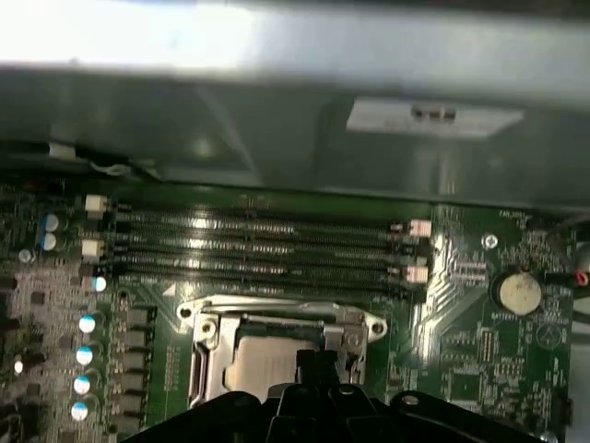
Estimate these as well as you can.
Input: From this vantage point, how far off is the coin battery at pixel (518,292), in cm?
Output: 17.3 cm
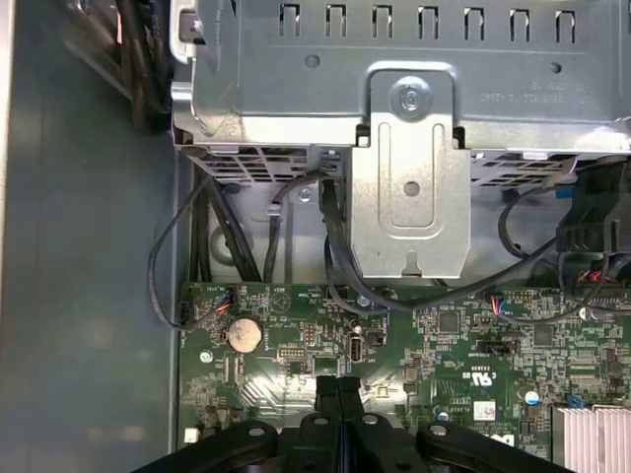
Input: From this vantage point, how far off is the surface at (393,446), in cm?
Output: 9.4 cm
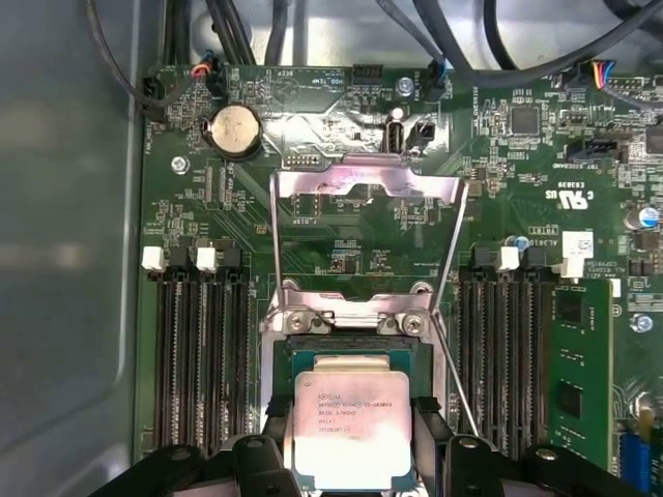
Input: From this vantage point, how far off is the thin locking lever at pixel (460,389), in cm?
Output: 16.8 cm
